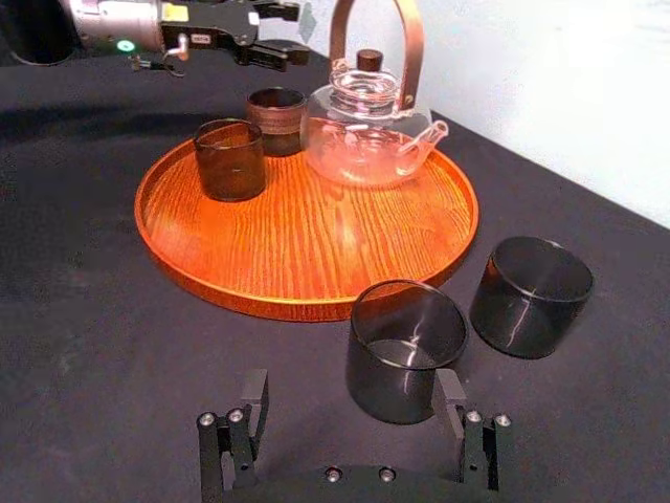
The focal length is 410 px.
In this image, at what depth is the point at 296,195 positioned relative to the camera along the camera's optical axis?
42.5 centimetres

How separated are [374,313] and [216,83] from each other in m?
0.568

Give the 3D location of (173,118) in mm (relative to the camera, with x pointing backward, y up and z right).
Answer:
(-564, 191, -226)

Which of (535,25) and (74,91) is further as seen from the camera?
(74,91)

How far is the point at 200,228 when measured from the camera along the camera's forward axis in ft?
1.223

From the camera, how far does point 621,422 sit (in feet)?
0.816

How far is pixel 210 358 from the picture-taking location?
10.71 inches

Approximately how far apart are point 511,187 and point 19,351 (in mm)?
468

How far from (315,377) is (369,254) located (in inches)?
5.11

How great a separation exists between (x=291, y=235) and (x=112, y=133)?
1.044 feet

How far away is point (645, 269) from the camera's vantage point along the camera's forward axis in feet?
1.174

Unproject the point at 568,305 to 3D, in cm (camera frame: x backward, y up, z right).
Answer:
(-24.8, -2.9, 14.0)

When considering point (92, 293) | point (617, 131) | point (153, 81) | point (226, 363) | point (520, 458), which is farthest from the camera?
point (153, 81)

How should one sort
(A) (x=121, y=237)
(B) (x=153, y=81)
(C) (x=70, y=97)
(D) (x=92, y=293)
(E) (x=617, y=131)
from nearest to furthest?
(D) (x=92, y=293) < (A) (x=121, y=237) < (E) (x=617, y=131) < (C) (x=70, y=97) < (B) (x=153, y=81)

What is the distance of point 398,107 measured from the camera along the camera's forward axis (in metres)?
0.385

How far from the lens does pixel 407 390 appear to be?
217mm

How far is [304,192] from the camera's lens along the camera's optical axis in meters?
0.429

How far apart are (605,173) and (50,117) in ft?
2.284

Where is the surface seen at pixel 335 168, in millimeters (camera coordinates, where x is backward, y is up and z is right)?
(-425, 92, -2)

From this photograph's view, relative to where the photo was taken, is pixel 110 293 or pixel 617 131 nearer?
pixel 110 293

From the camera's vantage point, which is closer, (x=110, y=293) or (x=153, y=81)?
(x=110, y=293)

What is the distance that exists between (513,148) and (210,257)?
415mm

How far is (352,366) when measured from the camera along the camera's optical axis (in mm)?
239
